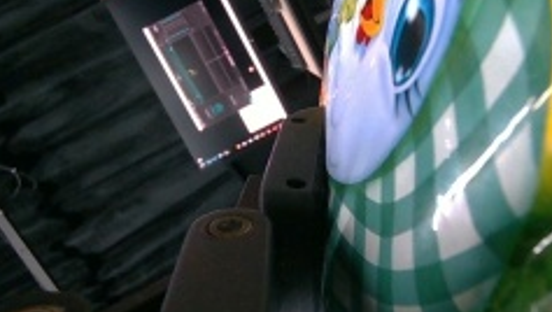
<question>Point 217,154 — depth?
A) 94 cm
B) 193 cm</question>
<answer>B</answer>
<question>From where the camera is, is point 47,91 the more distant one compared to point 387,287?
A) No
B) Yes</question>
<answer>B</answer>
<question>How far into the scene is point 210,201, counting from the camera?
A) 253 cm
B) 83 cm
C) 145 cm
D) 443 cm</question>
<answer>A</answer>
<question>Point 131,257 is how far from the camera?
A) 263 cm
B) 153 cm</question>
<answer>A</answer>
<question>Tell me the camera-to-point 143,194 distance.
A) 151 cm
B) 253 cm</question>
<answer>B</answer>
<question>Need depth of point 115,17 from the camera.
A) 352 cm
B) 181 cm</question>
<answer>B</answer>
